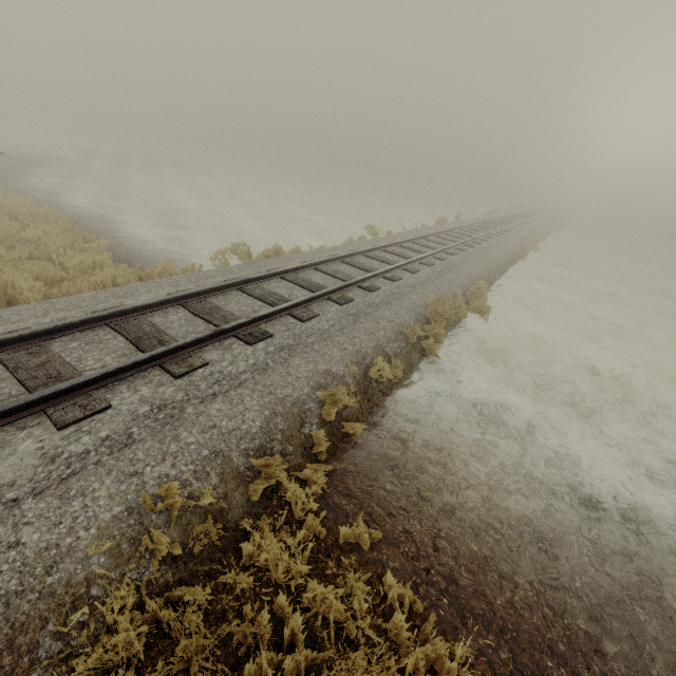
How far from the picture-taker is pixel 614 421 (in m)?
7.40

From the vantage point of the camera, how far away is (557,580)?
159 inches

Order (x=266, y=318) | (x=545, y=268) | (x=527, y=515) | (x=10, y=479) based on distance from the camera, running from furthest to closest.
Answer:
(x=545, y=268) > (x=266, y=318) > (x=527, y=515) > (x=10, y=479)

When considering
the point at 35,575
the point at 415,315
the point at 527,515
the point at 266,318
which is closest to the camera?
the point at 35,575

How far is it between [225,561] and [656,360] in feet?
46.3

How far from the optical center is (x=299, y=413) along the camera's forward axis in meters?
5.03

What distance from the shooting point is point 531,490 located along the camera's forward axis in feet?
17.1

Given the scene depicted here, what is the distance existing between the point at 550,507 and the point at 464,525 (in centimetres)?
156

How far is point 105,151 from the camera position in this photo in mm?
30859

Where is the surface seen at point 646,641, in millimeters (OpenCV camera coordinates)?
(3315, 3259, 3627)

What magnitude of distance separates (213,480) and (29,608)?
5.43 feet

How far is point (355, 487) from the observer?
464 centimetres

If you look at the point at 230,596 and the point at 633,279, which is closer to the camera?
the point at 230,596

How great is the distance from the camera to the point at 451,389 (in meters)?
7.30

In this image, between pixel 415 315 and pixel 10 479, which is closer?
pixel 10 479

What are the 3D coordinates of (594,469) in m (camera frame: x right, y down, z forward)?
(4.46, 2.29, 5.89)

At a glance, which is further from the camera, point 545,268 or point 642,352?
point 545,268

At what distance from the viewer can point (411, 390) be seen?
6.98 m

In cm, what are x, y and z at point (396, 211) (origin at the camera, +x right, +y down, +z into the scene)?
(551, -1187, 3180)

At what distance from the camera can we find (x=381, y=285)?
9.70 m

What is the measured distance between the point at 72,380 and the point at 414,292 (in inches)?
329
